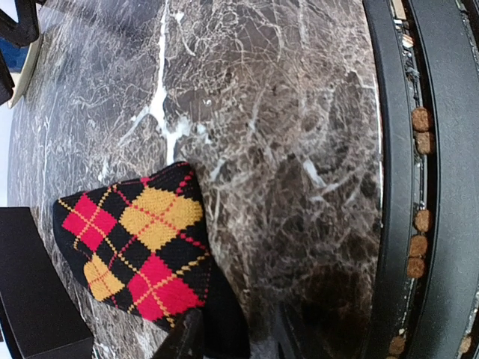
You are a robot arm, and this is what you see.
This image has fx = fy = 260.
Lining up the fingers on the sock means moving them 5.6 centimetres left and 0.4 centimetres up.
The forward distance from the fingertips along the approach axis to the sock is 4.3 centimetres.
